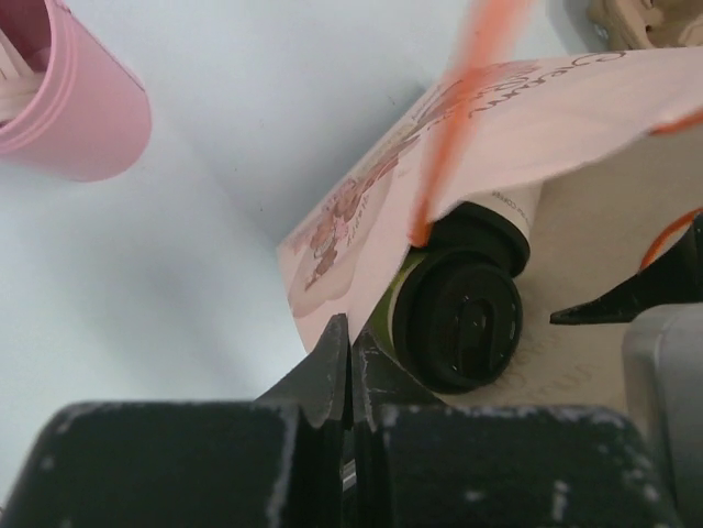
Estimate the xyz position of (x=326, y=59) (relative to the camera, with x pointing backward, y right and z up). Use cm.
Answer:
(-37.2, -2.5, 18.0)

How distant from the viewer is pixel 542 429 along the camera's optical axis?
0.033m

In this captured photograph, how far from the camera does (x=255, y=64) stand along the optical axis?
0.362m

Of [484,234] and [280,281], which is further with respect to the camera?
[280,281]

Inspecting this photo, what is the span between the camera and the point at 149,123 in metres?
0.348

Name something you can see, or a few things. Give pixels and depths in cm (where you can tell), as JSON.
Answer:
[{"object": "pink cup", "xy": [71, 110], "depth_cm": 22.9}, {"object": "paper bag", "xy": [363, 209]}]

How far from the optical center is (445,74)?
391 mm

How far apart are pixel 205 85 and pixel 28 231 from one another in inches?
7.33

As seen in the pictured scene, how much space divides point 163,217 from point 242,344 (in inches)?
5.09

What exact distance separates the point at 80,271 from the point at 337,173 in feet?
0.759

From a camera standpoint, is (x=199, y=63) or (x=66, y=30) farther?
(x=199, y=63)

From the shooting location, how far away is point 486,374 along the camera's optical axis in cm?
21.8

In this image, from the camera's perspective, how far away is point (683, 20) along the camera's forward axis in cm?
38.9

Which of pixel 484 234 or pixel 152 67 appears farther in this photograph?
pixel 152 67

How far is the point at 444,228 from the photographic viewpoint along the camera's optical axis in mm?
247

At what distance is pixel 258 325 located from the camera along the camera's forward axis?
38.5 centimetres

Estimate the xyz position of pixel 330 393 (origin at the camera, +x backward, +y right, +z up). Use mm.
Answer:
(-81, -5, -24)

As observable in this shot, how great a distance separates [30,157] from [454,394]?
0.268 metres
